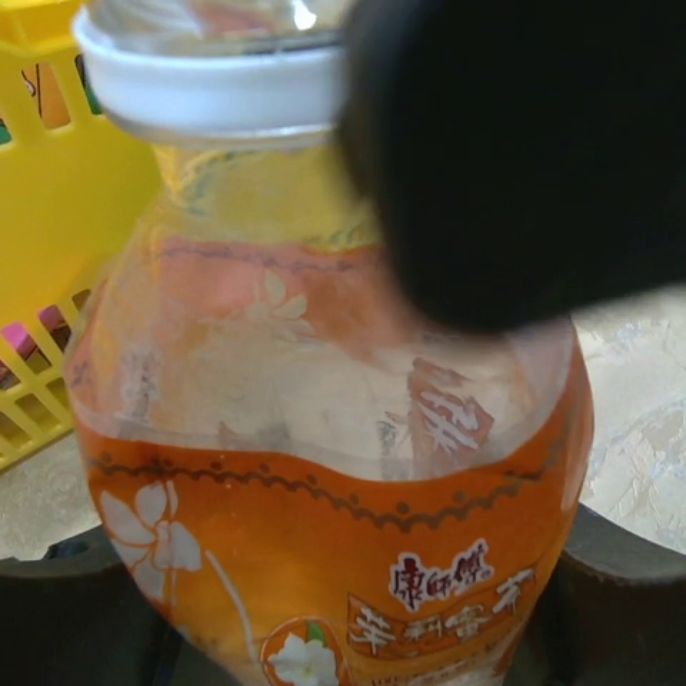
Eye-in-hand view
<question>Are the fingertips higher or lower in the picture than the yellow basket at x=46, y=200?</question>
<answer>lower</answer>
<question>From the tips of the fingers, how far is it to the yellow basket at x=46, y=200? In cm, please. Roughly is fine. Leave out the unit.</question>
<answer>15</answer>
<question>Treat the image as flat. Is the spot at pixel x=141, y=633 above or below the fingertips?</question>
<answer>below</answer>
